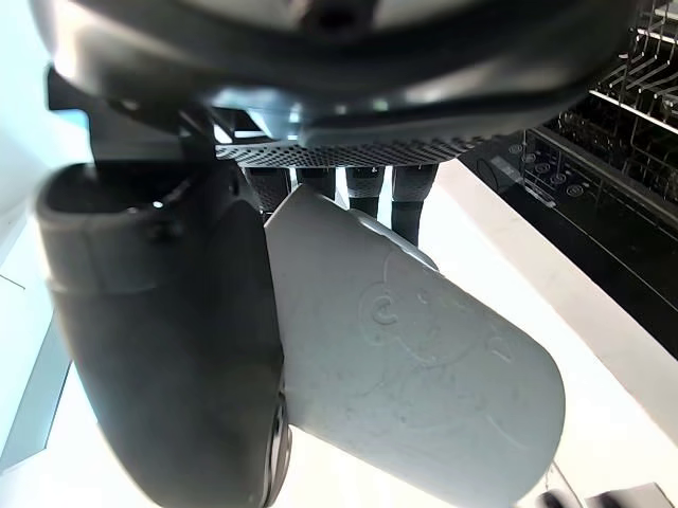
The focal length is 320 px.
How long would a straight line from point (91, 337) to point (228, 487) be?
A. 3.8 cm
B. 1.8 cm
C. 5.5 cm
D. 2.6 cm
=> A
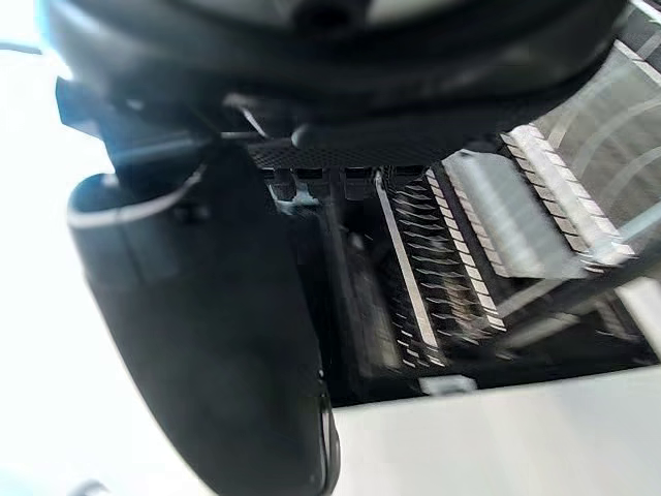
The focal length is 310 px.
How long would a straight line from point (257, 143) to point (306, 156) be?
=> 1.3 cm
